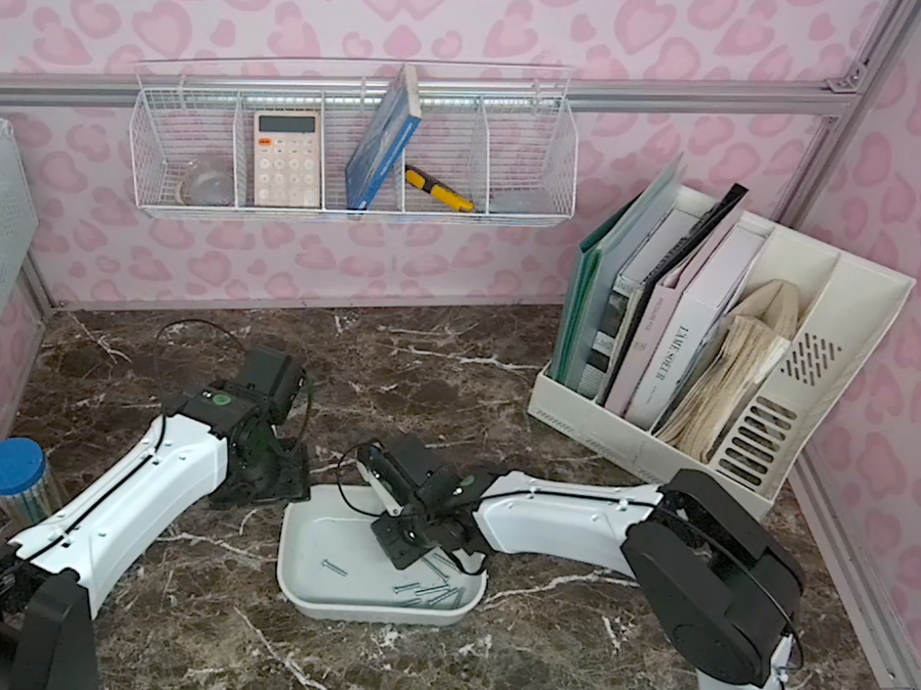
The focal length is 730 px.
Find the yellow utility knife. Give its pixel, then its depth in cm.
(415, 178), 100.5 cm
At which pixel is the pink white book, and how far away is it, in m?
(702, 283), 0.887 m
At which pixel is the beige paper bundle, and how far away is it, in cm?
(755, 339), 88.2 cm
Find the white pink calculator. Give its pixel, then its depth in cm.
(286, 144), 97.1 cm
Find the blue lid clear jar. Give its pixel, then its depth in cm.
(12, 469), 79.4 cm
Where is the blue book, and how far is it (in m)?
(400, 113), 0.883 m
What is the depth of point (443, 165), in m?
1.063
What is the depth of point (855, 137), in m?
1.001
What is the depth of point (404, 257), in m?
1.212
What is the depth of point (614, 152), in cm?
106.4
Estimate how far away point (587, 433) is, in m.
1.032
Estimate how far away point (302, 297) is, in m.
1.268
